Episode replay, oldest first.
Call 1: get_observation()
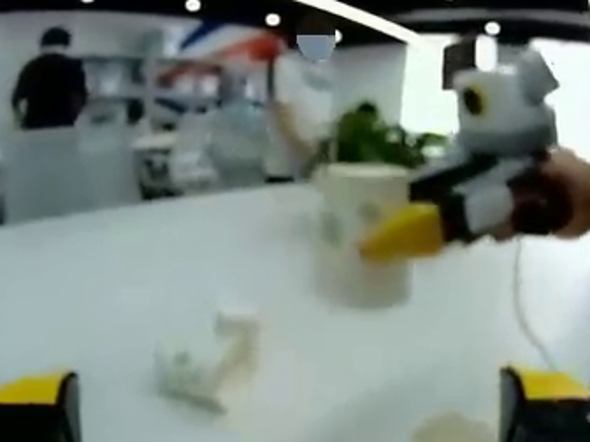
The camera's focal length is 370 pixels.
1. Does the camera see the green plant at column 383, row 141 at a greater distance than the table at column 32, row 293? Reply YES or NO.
YES
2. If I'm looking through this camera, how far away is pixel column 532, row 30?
4.02 meters
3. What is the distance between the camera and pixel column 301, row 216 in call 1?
1.08 meters
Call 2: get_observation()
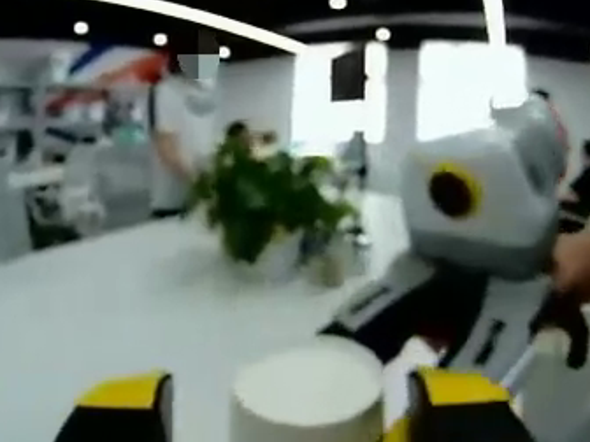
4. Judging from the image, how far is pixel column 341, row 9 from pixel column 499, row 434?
5.27 meters
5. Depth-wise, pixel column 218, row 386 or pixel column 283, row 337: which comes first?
pixel column 218, row 386
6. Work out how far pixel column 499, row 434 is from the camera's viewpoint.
0.07 meters
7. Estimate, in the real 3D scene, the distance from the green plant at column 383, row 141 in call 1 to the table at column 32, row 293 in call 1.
0.79 meters
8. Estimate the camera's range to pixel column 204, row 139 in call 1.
2.74 meters
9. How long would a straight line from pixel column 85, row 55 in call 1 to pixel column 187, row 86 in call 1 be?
1.60 meters
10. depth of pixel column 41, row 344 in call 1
0.41 meters
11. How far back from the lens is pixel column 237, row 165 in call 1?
2.84 meters
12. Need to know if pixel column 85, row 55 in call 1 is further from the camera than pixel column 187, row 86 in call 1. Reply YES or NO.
NO
